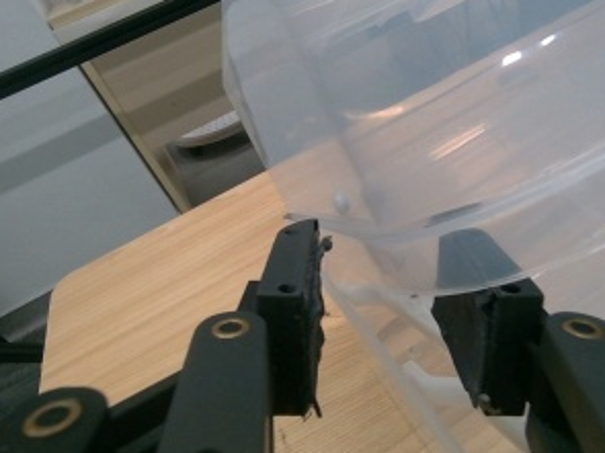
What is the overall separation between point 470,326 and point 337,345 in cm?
22.5

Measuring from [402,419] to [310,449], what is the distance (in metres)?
0.06

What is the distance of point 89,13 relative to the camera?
1148 mm

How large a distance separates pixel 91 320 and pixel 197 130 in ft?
5.17

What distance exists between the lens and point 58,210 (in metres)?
1.33

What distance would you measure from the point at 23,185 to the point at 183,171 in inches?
27.67

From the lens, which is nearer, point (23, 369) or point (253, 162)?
point (23, 369)

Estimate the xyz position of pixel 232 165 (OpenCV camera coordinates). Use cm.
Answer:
(-27.6, -24.6, 180.6)

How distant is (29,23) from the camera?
110.8cm

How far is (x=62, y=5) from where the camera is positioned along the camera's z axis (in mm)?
1253

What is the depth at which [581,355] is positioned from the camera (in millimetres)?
63

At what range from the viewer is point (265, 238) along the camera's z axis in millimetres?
417

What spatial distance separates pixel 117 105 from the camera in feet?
4.22

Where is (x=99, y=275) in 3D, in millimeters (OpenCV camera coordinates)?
(-205, 50, 464)

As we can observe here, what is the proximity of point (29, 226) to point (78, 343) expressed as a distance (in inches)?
43.49

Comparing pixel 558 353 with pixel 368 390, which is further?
pixel 368 390

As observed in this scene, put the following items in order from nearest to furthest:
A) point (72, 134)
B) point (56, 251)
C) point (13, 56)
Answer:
point (13, 56), point (72, 134), point (56, 251)

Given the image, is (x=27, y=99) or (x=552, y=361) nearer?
(x=552, y=361)

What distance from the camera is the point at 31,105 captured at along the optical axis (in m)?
1.19

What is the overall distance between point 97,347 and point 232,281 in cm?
12.6

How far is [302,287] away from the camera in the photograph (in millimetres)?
81

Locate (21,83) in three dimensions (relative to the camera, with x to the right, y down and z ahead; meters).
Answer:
(-0.544, -0.279, 0.896)

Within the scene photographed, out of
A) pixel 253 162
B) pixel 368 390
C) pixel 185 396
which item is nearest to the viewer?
pixel 185 396
